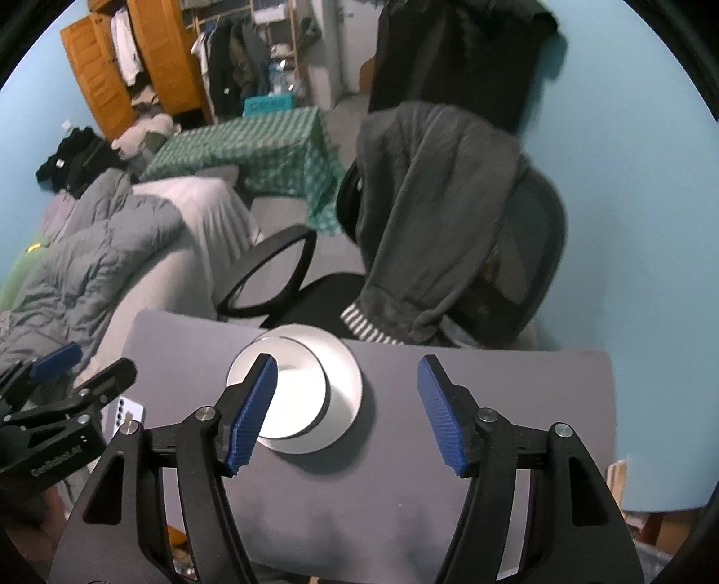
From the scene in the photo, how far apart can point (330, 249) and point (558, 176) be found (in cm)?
102.7

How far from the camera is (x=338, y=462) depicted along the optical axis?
0.319 m

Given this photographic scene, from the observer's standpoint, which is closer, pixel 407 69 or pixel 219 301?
pixel 219 301

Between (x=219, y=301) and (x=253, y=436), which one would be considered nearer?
(x=253, y=436)

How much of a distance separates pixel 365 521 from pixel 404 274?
453mm

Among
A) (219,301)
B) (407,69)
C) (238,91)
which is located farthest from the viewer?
(238,91)

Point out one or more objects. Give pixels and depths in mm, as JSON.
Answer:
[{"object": "bowls", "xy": [292, 395], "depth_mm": 265}, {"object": "plate", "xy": [346, 373], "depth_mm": 342}]

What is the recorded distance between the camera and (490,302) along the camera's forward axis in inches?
18.11

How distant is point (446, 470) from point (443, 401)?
314 millimetres

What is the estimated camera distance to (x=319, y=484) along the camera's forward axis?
0.304m

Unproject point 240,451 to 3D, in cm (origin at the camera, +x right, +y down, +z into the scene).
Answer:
(-3.3, 4.9, 7.1)

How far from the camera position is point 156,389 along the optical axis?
36.7 cm

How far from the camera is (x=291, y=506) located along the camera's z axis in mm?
288

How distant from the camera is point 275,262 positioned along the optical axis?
130.2 centimetres

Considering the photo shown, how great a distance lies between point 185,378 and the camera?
0.378 metres

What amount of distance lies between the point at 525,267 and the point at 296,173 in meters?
1.283

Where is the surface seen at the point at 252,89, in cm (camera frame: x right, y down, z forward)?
(-63.6, -134.9, 140.8)

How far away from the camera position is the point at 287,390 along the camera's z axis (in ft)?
0.879
